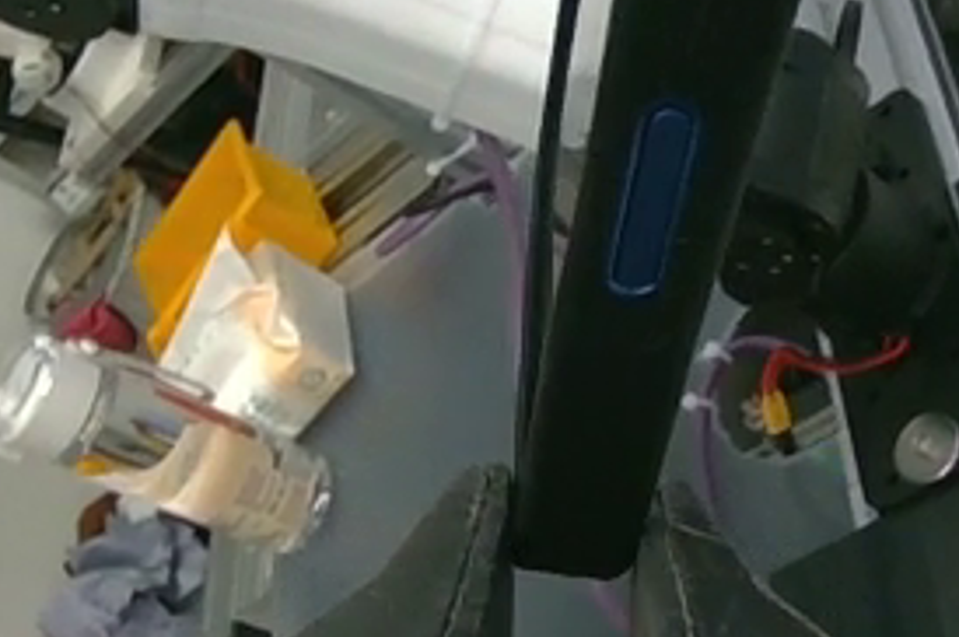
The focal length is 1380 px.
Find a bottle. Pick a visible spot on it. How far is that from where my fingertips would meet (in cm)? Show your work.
Where the fingertips would meet: pixel (574, 505), depth ≈ 14.9 cm
Bottle: pixel (85, 407), depth ≈ 74.6 cm
Ahead = object depth − fingertip depth = 74.6 − 14.9 = 59.7 cm
Right of the fingertips ≈ -27.7 cm
Down from the fingertips ≈ 2.3 cm
Total distance = √(ahead² + right² + down²) = √(59.7² + (-27.7)² + 2.3²) = 65.9 cm
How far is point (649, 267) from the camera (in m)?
0.11
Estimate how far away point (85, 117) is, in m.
1.42
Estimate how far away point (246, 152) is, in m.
0.98
